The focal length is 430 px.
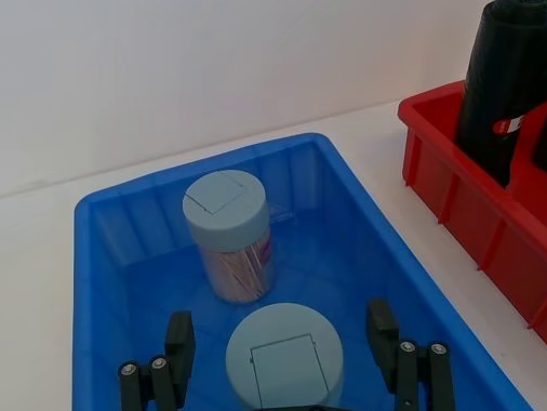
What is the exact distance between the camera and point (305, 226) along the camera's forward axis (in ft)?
1.069

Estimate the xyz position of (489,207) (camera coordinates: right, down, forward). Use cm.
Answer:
(13.3, 0.1, 26.6)

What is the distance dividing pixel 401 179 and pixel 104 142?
0.263m

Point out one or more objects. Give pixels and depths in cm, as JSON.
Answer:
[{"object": "cotton swabs", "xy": [239, 269], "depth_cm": 24.7}]

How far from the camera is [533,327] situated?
264 millimetres

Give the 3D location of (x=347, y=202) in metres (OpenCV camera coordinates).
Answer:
(0.046, -0.002, 0.267)

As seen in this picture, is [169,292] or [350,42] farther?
[350,42]

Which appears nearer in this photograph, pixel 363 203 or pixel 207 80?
pixel 363 203

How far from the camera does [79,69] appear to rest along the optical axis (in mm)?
325

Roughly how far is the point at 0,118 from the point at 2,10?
8.8 cm

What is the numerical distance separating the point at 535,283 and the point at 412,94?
26.1 centimetres

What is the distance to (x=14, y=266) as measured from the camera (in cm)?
32.3

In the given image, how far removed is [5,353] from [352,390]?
222 mm

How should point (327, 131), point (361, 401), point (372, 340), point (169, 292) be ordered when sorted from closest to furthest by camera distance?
point (372, 340), point (361, 401), point (169, 292), point (327, 131)

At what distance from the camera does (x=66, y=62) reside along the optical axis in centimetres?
31.8

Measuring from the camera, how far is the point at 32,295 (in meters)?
0.306

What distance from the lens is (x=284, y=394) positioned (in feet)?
0.536

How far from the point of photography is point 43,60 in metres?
0.312
